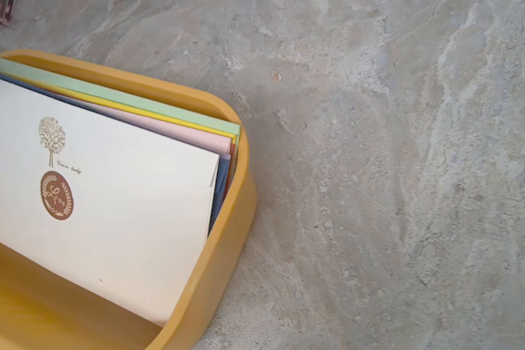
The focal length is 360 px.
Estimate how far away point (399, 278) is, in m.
0.227
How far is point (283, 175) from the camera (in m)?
0.267
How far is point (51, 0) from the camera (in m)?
0.394
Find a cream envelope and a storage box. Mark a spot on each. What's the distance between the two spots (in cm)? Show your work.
Cream envelope: at (87, 191), depth ≈ 22.4 cm
Storage box: at (34, 316), depth ≈ 24.1 cm
Gap in the image plane ≈ 9.0 cm
Depth gap = 24.1 − 22.4 = 1.7 cm
Straight-line distance = √(gap in the image plane² + depth gap²) = √(9.0² + 1.7²) = 9.2 cm
